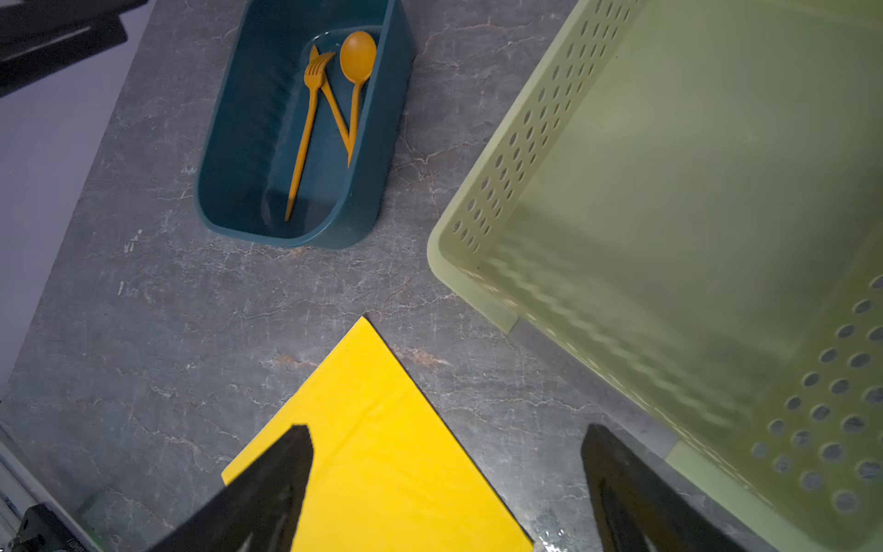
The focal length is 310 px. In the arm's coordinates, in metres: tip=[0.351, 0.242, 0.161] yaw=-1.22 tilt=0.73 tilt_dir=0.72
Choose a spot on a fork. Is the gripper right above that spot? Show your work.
Fork: pixel (314, 75)
Where the gripper would land: (504, 378)
Offset right in the picture ≈ -0.179 m
Offset up in the picture ≈ 0.276 m
Picture right, in the arm's axes = (cos(yaw), sin(yaw)) = (cos(-1.22), sin(-1.22)) = (0.344, -0.939)
Picture up, in the arm's axes = (-sin(yaw), cos(yaw)) = (0.939, 0.344)
Move = offset right · picture right + offset up · picture up = -0.179 · (0.344, -0.939) + 0.276 · (0.939, 0.344) = (0.198, 0.263) m
Target = tip + move = (0.351, 0.242) + (0.198, 0.263) = (0.549, 0.505) m
Distance to move = √(0.198² + 0.263²) = 0.329 m
Lined up (within 0.02 m)? 0.329 ≥ 0.02, so no
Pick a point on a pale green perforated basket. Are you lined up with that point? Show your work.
Pale green perforated basket: pixel (663, 215)
Where the gripper would land: (504, 378)
Offset right in the picture ≈ 0.114 m
Offset up in the picture ≈ 0.105 m
Picture right, in the arm's axes = (cos(yaw), sin(yaw)) = (cos(-1.22), sin(-1.22)) = (0.344, -0.939)
Picture up, in the arm's axes = (-sin(yaw), cos(yaw)) = (0.939, 0.344)
Move = offset right · picture right + offset up · picture up = 0.114 · (0.344, -0.939) + 0.105 · (0.939, 0.344) = (0.138, -0.071) m
Target = tip + move = (0.351, 0.242) + (0.138, -0.071) = (0.489, 0.171) m
Distance to move = √(0.138² + (-0.071)²) = 0.155 m
Lined up (within 0.02 m)? 0.155 ≥ 0.02, so no
